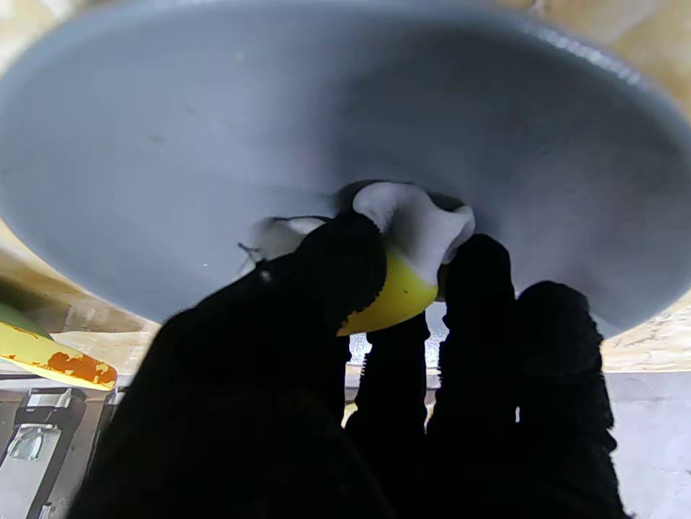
Input: what is distance of the grey plate at <124, 144> to the camera
Report lengths in millimeters. Digits only. If it isn't there, say none.
Output: 81
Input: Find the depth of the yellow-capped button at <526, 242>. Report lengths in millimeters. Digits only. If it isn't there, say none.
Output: none
Input: How far is point <204, 265> from where the picture was taken in millimeters? Digits only.
Output: 134
Input: distance from point <463, 242> to point <20, 452> in millimeters? Digits only.
Output: 544
